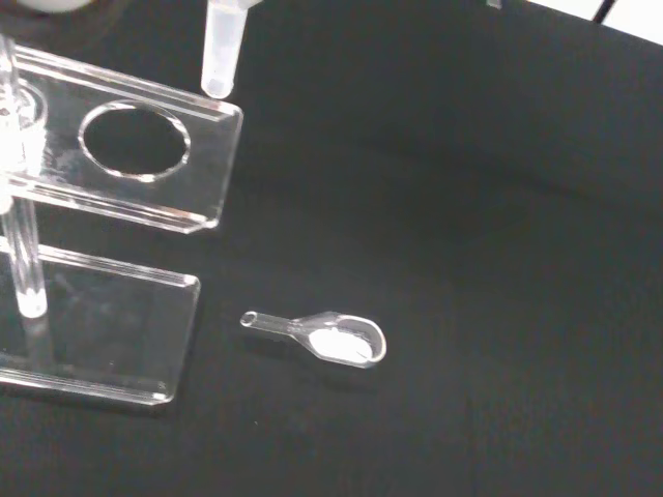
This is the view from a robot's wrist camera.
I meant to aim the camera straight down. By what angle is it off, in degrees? 38
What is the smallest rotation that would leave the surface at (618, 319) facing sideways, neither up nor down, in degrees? 90
